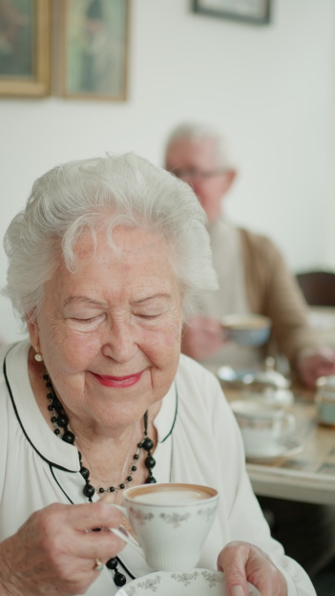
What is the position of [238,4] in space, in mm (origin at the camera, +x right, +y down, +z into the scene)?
(358, -1486, 4147)

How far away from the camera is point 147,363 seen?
1212 mm

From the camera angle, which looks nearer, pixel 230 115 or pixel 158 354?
pixel 158 354

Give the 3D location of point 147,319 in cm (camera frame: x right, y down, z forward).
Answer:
(-3, 3, 120)

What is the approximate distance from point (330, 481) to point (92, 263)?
784 mm

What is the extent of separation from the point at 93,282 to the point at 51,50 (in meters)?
2.53

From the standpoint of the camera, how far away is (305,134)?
461 centimetres

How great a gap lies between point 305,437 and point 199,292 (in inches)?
29.4

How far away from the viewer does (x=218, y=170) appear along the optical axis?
299 centimetres

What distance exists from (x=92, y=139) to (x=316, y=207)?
1587mm

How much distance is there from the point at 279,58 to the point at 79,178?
11.4 feet

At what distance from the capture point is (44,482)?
120cm

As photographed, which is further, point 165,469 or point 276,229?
point 276,229

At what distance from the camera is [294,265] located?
466cm

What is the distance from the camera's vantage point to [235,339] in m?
2.27

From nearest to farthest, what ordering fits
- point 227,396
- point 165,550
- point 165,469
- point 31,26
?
1. point 165,550
2. point 165,469
3. point 227,396
4. point 31,26

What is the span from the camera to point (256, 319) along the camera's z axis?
243 cm

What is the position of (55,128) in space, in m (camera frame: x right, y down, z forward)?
(-0.48, -0.73, 3.55)

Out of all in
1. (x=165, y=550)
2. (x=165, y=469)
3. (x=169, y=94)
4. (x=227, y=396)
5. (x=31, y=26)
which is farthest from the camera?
(x=169, y=94)

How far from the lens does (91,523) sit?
0.96 m

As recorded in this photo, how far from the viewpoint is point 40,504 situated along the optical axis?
1194 millimetres

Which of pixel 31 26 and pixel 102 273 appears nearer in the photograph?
pixel 102 273

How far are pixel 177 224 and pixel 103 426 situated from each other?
32 centimetres
